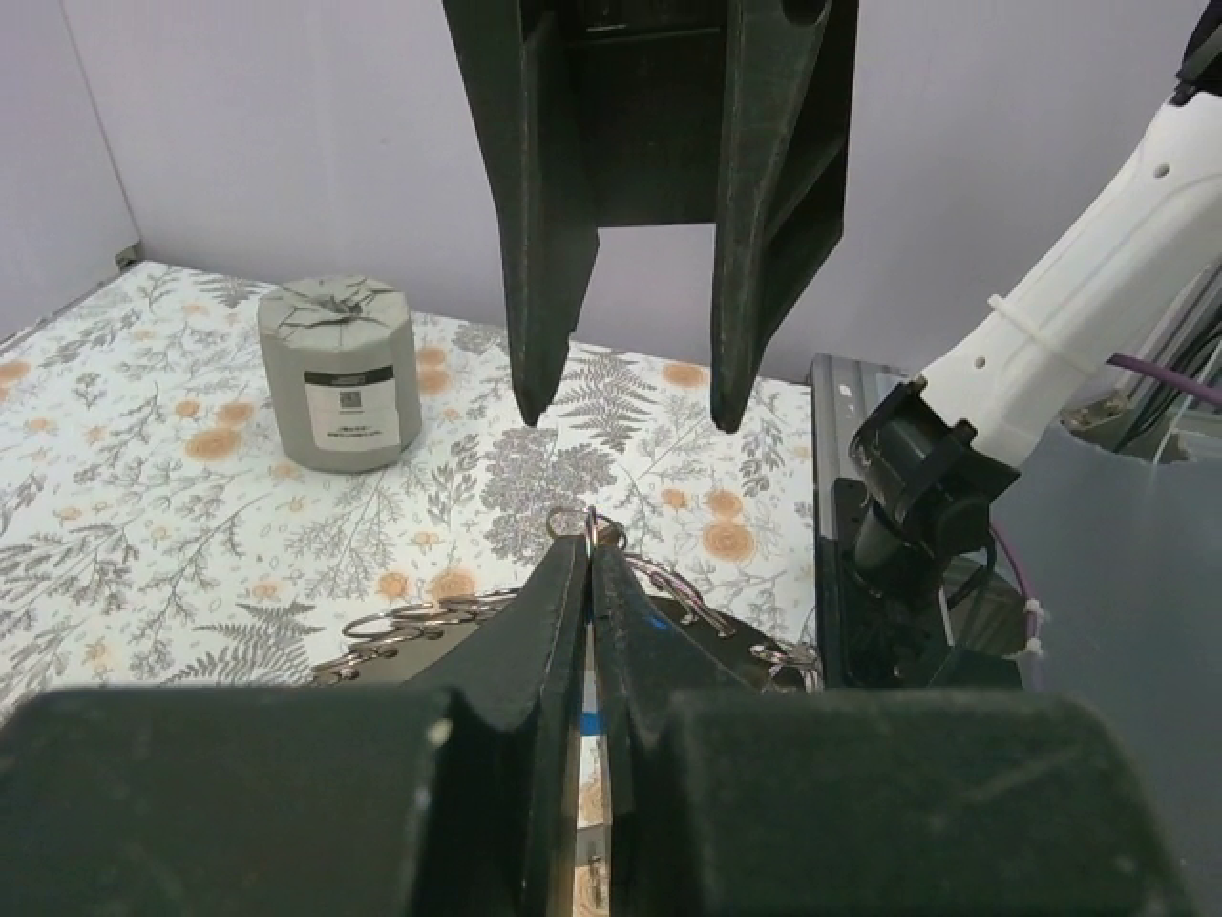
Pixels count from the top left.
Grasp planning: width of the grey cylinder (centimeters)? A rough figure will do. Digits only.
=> 10
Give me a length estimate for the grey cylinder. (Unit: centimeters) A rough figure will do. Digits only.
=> 15
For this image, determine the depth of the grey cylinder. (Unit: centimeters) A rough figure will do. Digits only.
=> 51
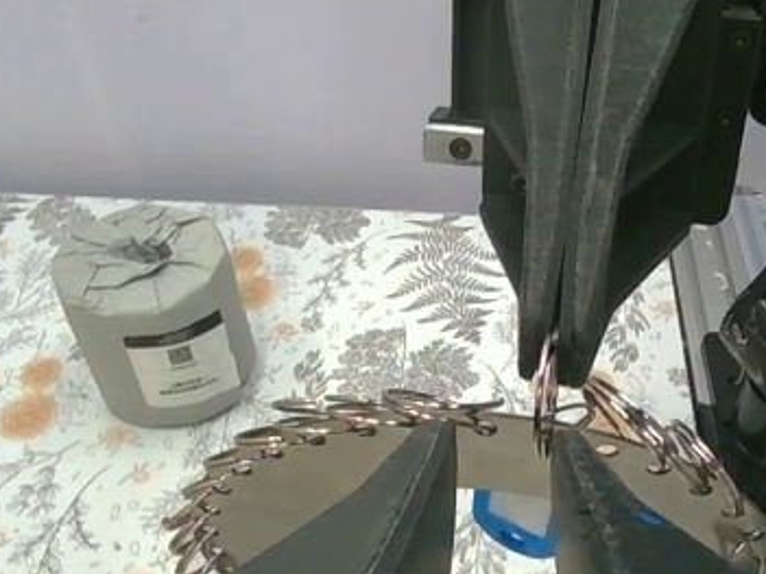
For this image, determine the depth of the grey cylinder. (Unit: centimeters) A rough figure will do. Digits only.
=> 53
